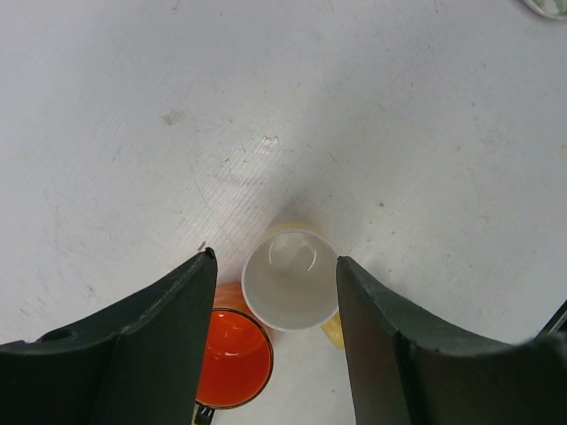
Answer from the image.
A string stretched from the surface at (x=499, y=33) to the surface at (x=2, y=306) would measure 22.2 inches.
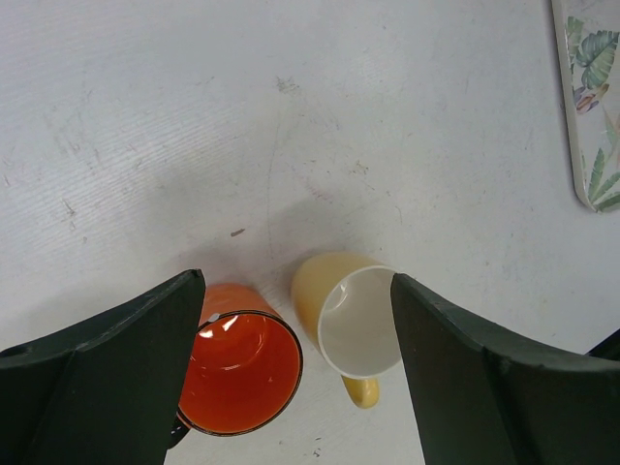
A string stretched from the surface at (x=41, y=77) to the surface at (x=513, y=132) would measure 16.8 inches.
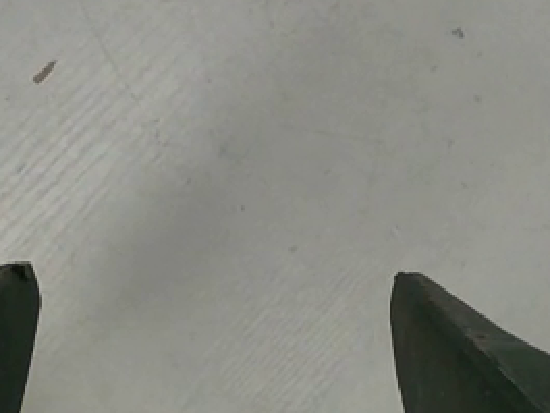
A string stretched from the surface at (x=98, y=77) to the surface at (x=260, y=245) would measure 4.0 inches.
